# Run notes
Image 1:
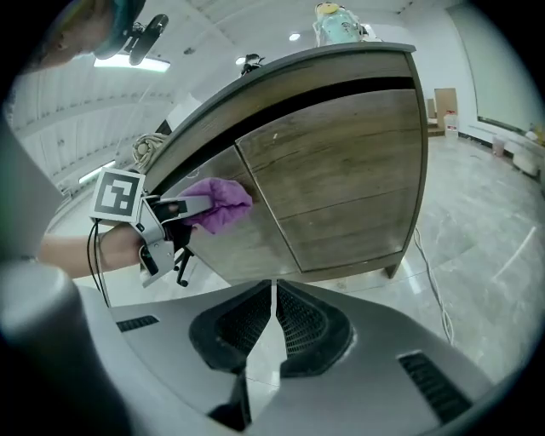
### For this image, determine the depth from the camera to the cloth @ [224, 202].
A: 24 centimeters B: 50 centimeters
A: 24 centimeters

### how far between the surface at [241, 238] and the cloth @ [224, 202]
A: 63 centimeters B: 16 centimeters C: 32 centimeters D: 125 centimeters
B: 16 centimeters

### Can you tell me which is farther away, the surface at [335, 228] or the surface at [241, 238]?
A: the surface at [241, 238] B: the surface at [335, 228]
A: the surface at [241, 238]

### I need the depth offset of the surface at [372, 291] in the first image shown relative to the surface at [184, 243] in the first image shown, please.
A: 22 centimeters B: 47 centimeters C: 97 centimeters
A: 22 centimeters

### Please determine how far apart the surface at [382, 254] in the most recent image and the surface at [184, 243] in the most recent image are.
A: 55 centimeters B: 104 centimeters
A: 55 centimeters

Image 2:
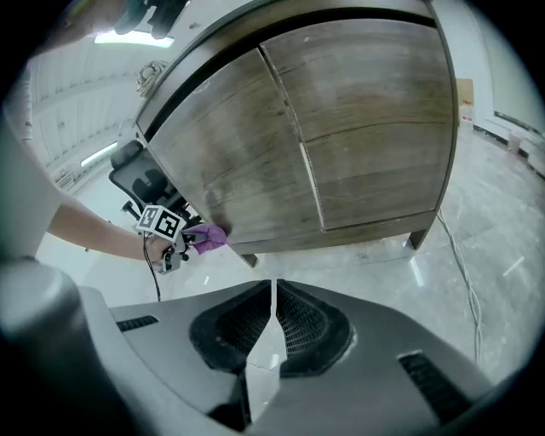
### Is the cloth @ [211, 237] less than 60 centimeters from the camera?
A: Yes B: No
A: Yes

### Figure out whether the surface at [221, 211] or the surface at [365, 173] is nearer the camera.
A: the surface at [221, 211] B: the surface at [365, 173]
B: the surface at [365, 173]

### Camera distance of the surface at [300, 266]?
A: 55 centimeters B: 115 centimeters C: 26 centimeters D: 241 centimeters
A: 55 centimeters

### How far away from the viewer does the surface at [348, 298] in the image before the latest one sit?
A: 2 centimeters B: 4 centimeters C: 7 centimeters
C: 7 centimeters

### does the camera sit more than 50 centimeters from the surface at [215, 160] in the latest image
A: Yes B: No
B: No

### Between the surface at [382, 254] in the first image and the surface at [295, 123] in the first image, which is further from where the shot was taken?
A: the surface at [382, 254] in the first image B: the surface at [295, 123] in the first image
A: the surface at [382, 254] in the first image

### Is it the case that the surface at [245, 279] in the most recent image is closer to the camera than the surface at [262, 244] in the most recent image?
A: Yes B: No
B: No

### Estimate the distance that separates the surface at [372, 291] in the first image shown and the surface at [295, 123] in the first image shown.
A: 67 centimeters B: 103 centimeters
A: 67 centimeters

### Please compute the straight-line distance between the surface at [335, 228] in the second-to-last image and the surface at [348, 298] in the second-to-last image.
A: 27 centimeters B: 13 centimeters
A: 27 centimeters

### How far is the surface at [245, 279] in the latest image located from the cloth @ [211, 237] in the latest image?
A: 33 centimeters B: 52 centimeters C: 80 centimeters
A: 33 centimeters

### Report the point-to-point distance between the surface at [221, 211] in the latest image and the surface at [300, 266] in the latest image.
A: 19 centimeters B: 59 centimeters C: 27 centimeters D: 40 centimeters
D: 40 centimeters

